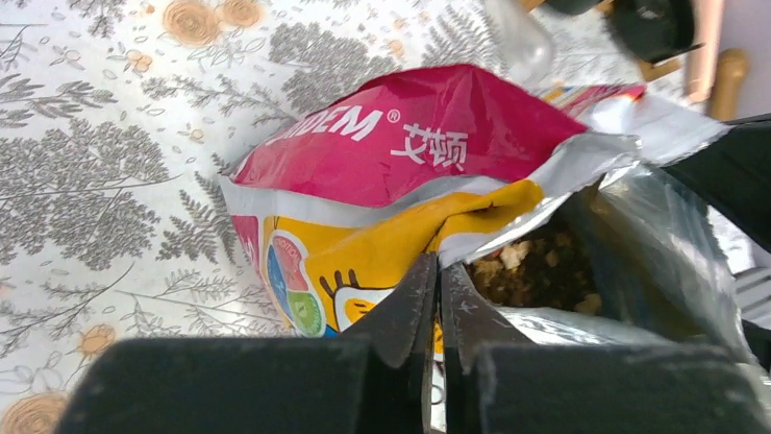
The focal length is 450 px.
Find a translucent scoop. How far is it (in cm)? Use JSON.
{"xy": [525, 47], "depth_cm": 51.5}
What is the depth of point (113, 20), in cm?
33.3
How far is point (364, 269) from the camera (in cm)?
16.1
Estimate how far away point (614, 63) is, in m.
0.598
